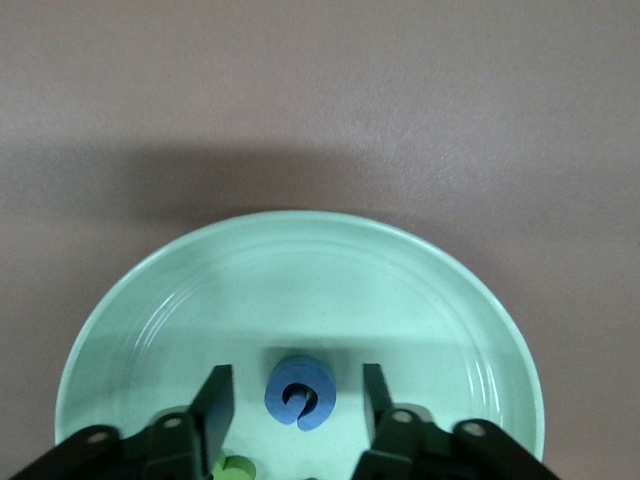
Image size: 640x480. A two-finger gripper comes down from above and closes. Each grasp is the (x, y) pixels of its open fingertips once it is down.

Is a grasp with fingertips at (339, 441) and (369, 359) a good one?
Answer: No

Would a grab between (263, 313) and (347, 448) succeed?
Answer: Yes

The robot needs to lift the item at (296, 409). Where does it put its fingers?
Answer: [[243, 382], [359, 389]]

